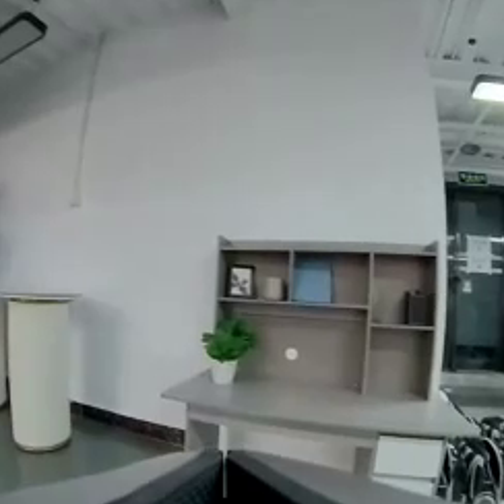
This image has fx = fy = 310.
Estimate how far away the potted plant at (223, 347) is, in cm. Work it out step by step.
True span ≈ 23.0 cm
Edge pixels: (210, 369), (242, 320)
Span in pixels = sqrt((242 - 210)^2 + (369 - 320)^2) = 59 px
Depth = focal length * true span / span in pixels = 310 * 23.0 / 59 = 120.8 cm
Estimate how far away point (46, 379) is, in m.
1.297
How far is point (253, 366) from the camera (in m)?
1.377
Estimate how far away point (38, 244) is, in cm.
188.7
